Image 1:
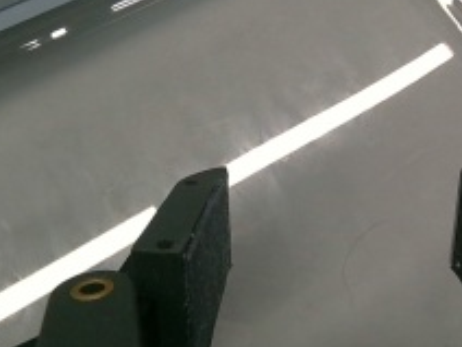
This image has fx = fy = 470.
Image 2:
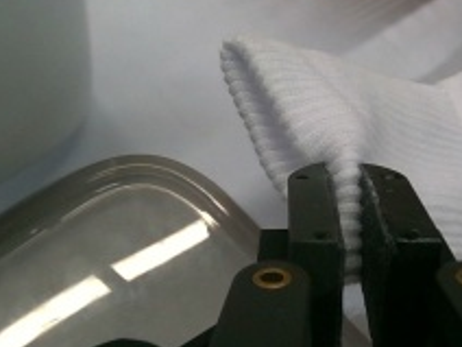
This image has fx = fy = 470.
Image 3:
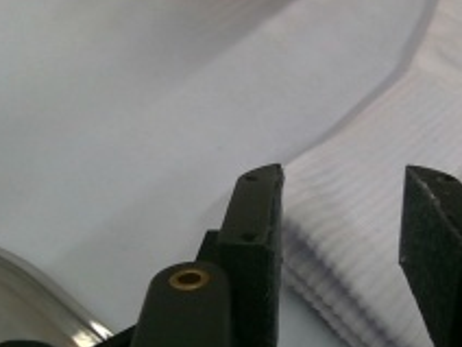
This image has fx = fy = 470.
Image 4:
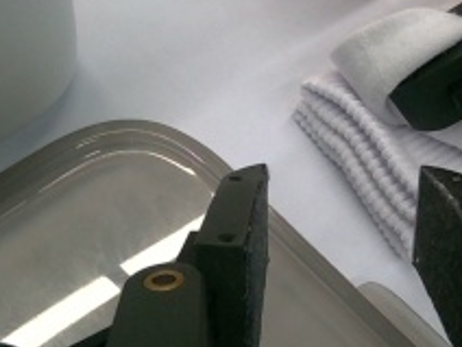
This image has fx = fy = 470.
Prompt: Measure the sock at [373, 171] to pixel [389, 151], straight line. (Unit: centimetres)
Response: 0.8 cm

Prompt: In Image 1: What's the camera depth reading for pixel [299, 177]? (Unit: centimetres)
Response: 13.5 cm

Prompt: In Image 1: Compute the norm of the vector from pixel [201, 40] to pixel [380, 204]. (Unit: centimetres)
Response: 7.4 cm

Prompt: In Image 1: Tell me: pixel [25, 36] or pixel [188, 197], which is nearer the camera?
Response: pixel [188, 197]

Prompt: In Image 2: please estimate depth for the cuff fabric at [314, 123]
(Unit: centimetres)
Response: 12.1 cm

